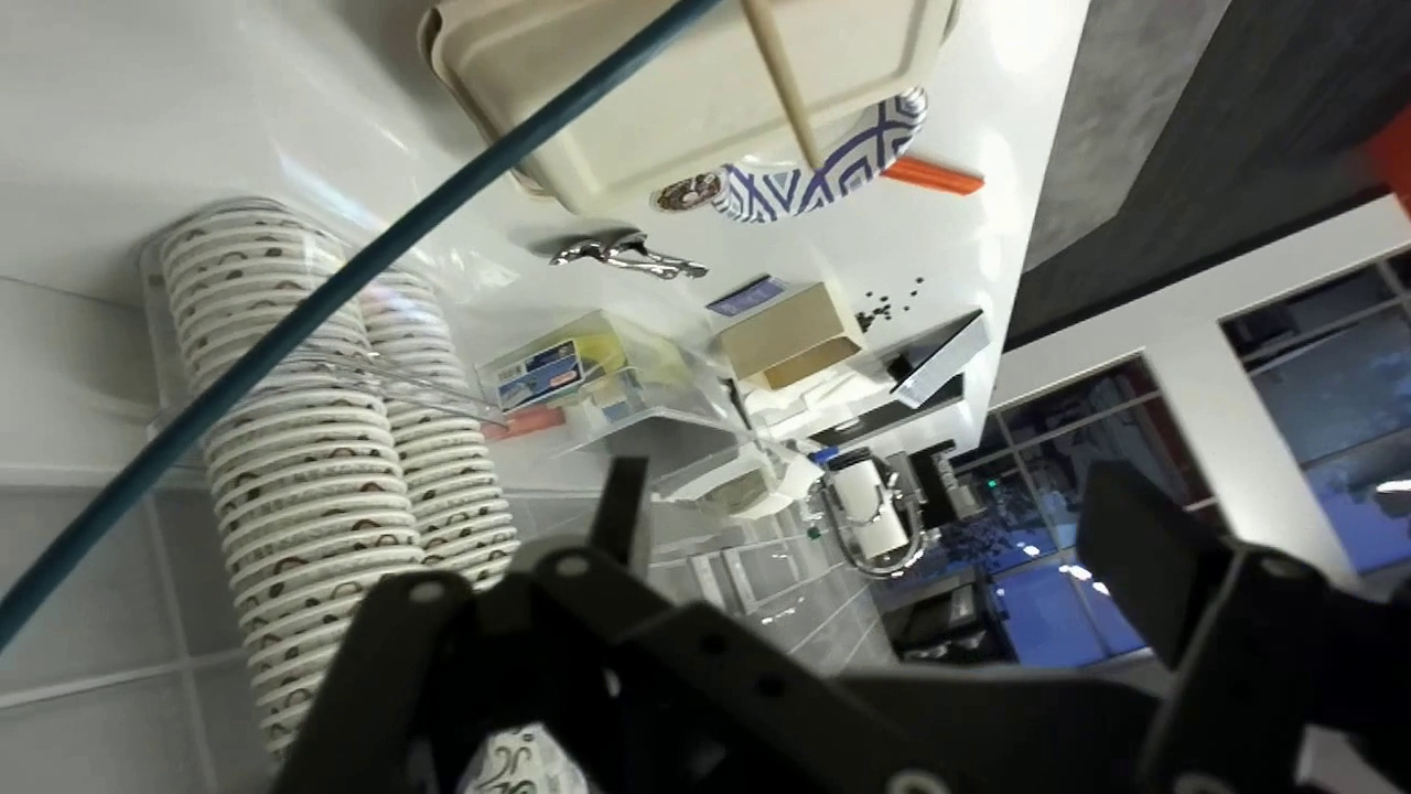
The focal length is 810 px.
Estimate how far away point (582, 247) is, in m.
0.57
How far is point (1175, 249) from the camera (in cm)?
480.9
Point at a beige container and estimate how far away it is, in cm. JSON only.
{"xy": [790, 340], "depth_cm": 86.4}
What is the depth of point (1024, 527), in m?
5.76
